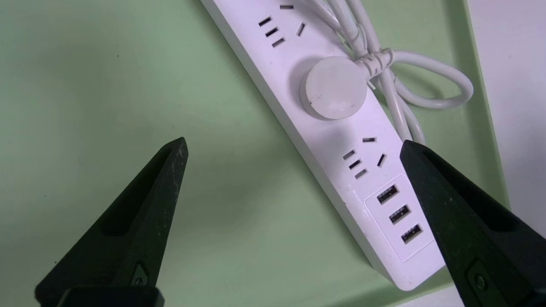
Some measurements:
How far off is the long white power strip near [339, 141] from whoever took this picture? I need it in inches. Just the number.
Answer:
6.2
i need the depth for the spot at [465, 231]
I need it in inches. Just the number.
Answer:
3.2
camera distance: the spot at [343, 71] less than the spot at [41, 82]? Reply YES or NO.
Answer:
YES.
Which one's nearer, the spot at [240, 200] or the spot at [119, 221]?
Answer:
spot at [119, 221]
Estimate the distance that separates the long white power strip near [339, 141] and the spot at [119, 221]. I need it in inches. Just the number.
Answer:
4.5
